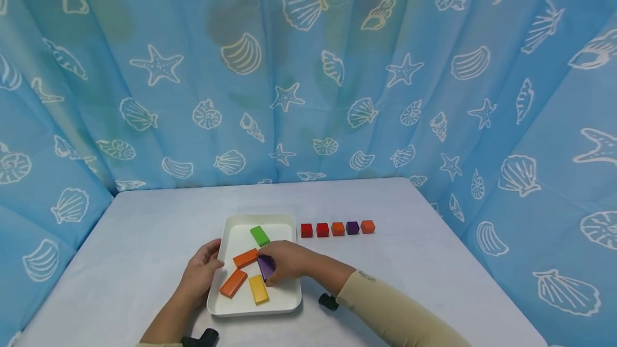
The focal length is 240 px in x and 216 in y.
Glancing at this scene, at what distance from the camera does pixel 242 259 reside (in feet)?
1.867

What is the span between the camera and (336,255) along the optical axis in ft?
2.000

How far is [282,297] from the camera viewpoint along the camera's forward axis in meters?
0.517

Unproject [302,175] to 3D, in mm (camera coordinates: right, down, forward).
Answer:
(-4, 3, 837)

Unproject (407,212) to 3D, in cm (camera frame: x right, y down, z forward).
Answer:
(32.6, 13.2, 74.6)

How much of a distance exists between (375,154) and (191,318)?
0.701 meters

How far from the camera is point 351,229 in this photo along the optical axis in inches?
26.45

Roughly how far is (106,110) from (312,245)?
645 millimetres

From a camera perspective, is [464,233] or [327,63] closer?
[327,63]

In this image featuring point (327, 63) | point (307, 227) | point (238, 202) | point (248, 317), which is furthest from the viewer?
point (238, 202)

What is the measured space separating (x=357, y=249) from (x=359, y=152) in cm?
35.1

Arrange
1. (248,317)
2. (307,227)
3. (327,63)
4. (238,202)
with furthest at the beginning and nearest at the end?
(238,202)
(307,227)
(327,63)
(248,317)

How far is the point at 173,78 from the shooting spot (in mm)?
551

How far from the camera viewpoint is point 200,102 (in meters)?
0.612

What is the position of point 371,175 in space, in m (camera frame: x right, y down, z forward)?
(0.254, 0.004, 0.891)

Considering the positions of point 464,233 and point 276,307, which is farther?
point 464,233

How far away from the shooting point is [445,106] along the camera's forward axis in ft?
2.423

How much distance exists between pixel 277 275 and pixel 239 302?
99 millimetres

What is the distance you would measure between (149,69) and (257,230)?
19.40 inches

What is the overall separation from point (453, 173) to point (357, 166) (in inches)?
12.40

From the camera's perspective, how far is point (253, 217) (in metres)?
0.679

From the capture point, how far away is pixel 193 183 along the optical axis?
778 millimetres

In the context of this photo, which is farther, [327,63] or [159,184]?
[159,184]
